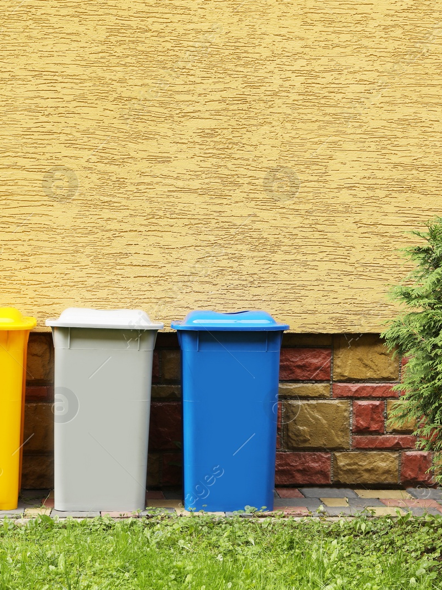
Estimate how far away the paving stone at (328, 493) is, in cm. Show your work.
Endpoints: (301, 492), (355, 493)
Physical span ~ 36.8 cm
Apparent span = sqrt((355 - 301)**2 + (493 - 492)**2) = 54 px
Focal length ~ 660 px
Depth = focal length * physical span / apparent span = 660 * 36.8 / 54 = 449.8 cm
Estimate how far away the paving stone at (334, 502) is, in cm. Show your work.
Endpoints: (321, 502), (348, 502)
Physical span ~ 17.1 cm
Apparent span = 348 - 321 = 27 px
Depth = focal length * physical span / apparent span = 660 * 17.1 / 27 = 418.0 cm
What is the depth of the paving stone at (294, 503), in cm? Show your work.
Endpoints: (273, 502), (321, 504)
Physical span ~ 31.1 cm
Apparent span = sqrt((321 - 273)**2 + (504 - 502)**2) = 48 px
Depth = focal length * physical span / apparent span = 660 * 31.1 / 48 = 427.6 cm
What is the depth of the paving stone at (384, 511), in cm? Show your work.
Endpoints: (367, 510), (409, 512)
Physical span ~ 25.5 cm
Apparent span = sqrt((409 - 367)**2 + (512 - 510)**2) = 42 px
Depth = focal length * physical span / apparent span = 660 * 25.5 / 42 = 400.7 cm
